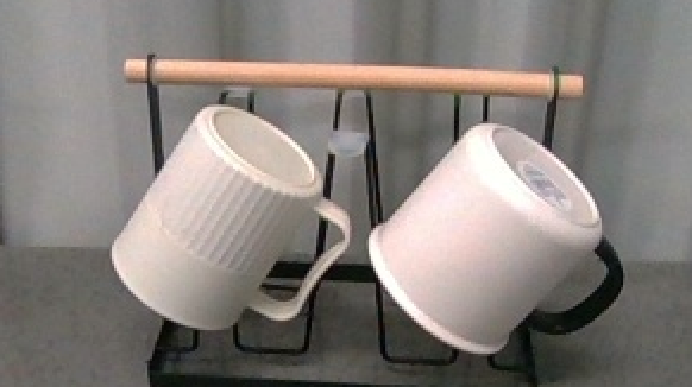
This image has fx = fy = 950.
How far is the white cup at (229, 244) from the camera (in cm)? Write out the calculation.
Real size ≈ 11.5 cm
Opposite edges: (178, 321), (296, 145)
Size in pixels = √((296 − 178)² + (321 − 145)²) = 212 px
Distance = focal length × real size ÷ size in pixels = 950 × 11.5 ÷ 212 = 51.5 cm
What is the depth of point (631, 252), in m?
0.72
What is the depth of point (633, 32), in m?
0.64
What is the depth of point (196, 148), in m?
0.48
